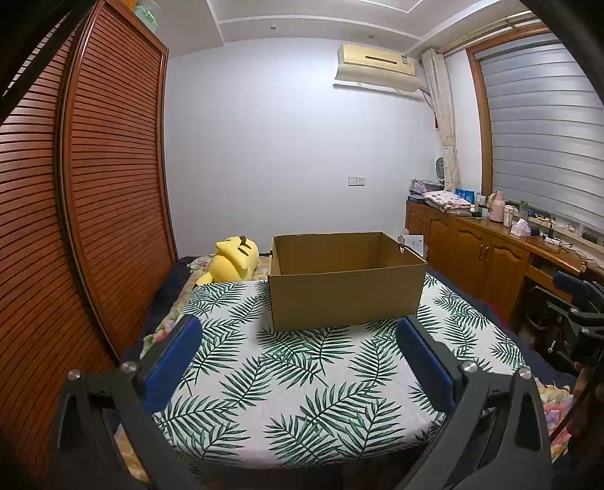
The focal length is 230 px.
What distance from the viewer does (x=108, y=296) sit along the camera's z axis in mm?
591

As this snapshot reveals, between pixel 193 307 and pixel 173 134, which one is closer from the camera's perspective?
pixel 193 307

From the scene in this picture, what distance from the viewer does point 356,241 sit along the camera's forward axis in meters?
0.63

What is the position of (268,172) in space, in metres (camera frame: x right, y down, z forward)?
(-0.299, -0.742, 2.100)

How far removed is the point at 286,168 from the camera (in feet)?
6.91

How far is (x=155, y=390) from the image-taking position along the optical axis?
0.201ft

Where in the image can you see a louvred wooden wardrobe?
(94, 188)

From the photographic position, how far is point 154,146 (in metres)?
0.97

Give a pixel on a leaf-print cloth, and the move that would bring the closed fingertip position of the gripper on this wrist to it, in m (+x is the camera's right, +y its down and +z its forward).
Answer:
(302, 377), offset (0.003, 0.162, 0.190)

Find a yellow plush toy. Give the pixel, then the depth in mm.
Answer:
(234, 260), 1084 mm

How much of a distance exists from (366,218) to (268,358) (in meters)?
2.20

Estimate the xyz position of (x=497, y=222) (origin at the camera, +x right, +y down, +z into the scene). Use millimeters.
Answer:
(1553, -217, 1317)

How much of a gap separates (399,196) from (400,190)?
5.9 centimetres

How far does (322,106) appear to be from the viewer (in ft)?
6.33

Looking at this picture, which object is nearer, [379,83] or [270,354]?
[270,354]

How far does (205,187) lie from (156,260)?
4.163 feet

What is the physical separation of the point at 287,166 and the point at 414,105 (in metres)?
1.61

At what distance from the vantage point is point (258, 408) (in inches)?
10.30

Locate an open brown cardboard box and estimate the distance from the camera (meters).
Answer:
(345, 286), 0.404 meters

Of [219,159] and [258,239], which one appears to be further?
[258,239]

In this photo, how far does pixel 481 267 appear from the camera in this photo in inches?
50.96
